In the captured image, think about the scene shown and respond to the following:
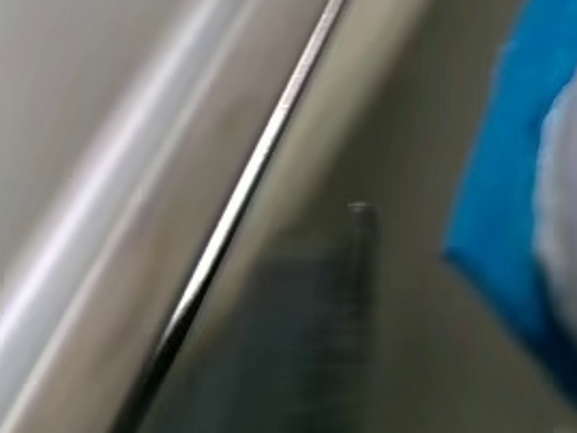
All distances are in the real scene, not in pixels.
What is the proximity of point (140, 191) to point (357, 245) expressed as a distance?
4.2 cm

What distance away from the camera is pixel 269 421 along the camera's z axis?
64 mm

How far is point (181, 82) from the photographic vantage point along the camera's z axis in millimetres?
129

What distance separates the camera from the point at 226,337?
75mm

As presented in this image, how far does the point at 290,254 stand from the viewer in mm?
87

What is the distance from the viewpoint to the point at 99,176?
0.123m

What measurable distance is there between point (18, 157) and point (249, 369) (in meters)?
0.075

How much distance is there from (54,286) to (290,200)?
3.3cm

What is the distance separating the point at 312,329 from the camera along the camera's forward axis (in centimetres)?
7.3

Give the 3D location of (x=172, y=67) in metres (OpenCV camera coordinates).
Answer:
(-0.018, -0.023, 0.133)

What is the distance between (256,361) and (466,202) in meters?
0.030

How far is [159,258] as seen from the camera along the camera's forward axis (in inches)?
4.01

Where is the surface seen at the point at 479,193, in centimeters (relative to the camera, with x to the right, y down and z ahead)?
(2.0, -0.2, 8.8)

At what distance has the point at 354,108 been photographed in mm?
132

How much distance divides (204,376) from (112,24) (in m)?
0.088

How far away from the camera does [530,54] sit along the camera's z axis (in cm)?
9.5

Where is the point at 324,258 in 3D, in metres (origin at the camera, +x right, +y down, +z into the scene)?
(0.004, 0.004, 0.084)
